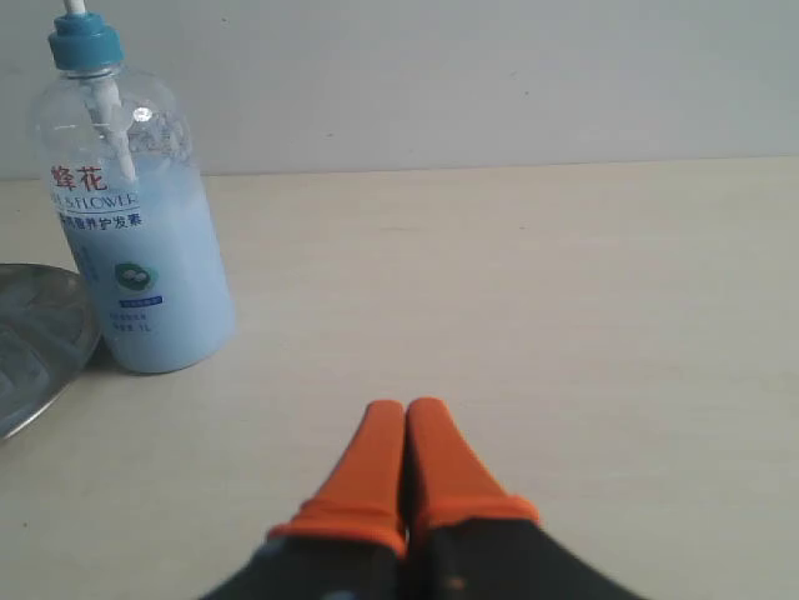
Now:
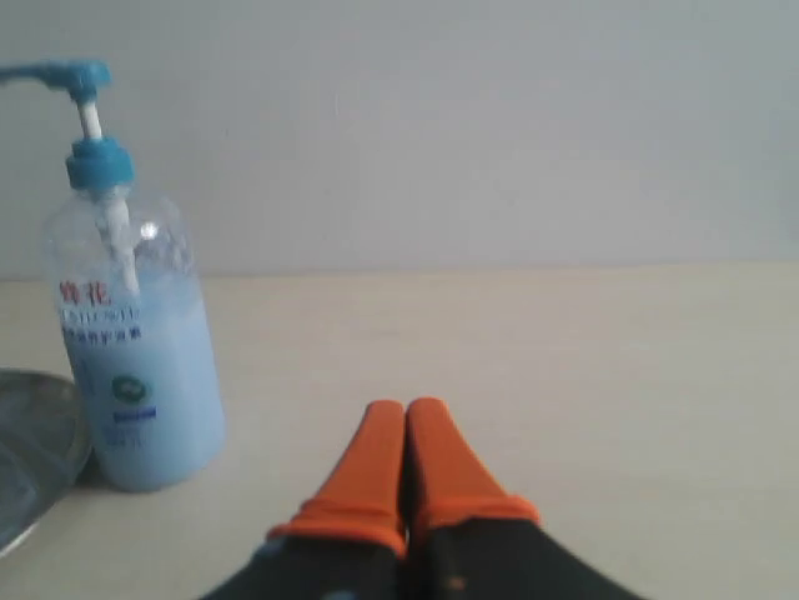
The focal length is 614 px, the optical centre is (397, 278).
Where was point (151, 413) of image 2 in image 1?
[158, 300]
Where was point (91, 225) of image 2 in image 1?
[81, 107]
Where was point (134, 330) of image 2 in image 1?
[133, 217]
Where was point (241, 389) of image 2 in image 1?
[244, 282]
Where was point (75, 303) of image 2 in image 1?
[70, 188]
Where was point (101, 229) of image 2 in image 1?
[91, 110]
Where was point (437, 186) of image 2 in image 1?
[442, 76]
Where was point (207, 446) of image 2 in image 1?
[213, 334]
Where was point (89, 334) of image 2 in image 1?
[87, 220]
